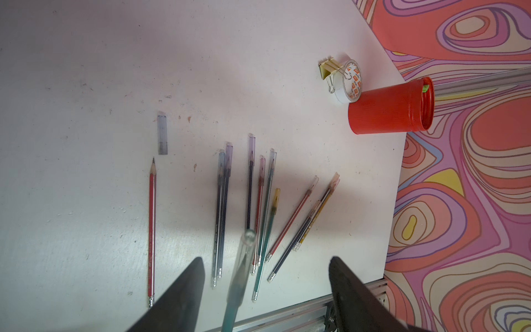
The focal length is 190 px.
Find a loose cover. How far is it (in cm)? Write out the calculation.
Pixel: (163, 133)
Edges: (161, 114), (163, 154)
Size in the image = √((163 - 161)² + (154 - 114)²) = 40 px
Real size ≈ 4.9 cm
Distance = focal length · real size / size in the image = 190 · 4.9 / 40 = 23.3 cm
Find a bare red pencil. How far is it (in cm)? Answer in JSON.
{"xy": [151, 229], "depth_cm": 23.9}
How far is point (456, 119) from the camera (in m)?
0.688
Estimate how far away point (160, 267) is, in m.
0.251
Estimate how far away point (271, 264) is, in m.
0.370
